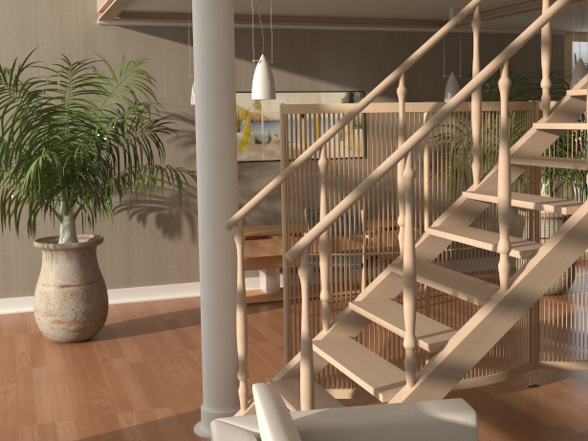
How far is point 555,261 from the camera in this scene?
3393 millimetres

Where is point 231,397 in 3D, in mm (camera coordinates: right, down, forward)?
(-308, 880, 4291)

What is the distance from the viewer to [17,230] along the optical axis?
19.6ft

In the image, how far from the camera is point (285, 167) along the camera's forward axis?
4.42 m

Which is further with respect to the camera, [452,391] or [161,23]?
[161,23]

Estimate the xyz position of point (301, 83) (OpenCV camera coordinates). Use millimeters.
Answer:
(70, -1252, 7719)

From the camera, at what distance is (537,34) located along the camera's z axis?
332 inches

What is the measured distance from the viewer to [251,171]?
25.2 feet

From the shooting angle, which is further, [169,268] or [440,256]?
[440,256]

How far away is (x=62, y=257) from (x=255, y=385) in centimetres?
360

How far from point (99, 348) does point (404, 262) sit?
3.35m

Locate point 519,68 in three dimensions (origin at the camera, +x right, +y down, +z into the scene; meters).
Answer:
(2.28, -1.53, 8.42)

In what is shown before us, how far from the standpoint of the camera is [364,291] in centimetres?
422

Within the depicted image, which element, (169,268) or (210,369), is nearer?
(210,369)

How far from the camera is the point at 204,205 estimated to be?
4.18 metres

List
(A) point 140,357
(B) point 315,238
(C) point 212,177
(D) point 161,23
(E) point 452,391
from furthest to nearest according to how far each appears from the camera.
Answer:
(D) point 161,23 > (A) point 140,357 > (E) point 452,391 > (C) point 212,177 > (B) point 315,238

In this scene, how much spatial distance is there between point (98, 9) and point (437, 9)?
284cm

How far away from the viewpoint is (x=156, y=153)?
7.38 m

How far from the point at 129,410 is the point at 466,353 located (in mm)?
2153

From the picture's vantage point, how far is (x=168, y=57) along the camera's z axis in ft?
24.0

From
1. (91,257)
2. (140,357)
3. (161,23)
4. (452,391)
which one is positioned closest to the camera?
(452,391)

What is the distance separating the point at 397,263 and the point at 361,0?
307 centimetres

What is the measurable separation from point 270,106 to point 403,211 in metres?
3.66
